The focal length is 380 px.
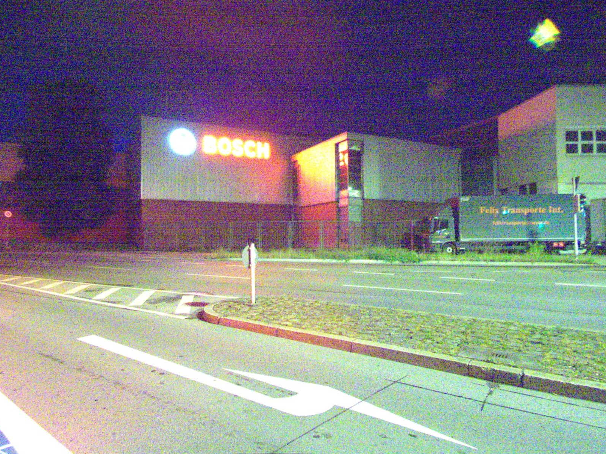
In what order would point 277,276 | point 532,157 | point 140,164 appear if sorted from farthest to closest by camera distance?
point 140,164
point 532,157
point 277,276

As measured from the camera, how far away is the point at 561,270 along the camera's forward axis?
15553 millimetres

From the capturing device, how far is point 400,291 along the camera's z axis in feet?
30.6

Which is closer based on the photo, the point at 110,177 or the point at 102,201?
the point at 102,201

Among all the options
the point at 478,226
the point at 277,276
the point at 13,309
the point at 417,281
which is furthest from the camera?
the point at 478,226

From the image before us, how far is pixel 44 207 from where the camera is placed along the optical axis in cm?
3685

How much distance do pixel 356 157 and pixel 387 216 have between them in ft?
27.7

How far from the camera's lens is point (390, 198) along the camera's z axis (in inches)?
1320

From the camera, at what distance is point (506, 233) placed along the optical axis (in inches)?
970

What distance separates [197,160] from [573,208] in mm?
28929

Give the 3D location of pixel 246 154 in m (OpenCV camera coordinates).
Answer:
(-5.69, -7.06, 37.46)

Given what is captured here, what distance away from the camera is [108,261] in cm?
1922

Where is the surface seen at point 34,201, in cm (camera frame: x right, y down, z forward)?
(-2714, -251, 3623)

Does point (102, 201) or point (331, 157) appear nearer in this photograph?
point (331, 157)

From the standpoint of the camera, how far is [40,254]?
2467 centimetres

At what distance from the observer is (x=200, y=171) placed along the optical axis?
115 ft

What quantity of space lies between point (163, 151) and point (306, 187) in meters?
13.8

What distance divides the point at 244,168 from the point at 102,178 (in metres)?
15.0

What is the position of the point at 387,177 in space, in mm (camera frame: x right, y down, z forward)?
(7297, -4213, 33538)

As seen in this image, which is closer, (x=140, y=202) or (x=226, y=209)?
(x=140, y=202)

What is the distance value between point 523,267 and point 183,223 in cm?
2676

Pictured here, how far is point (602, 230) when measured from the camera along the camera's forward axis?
26.3 m

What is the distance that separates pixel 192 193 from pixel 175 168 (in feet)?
8.98
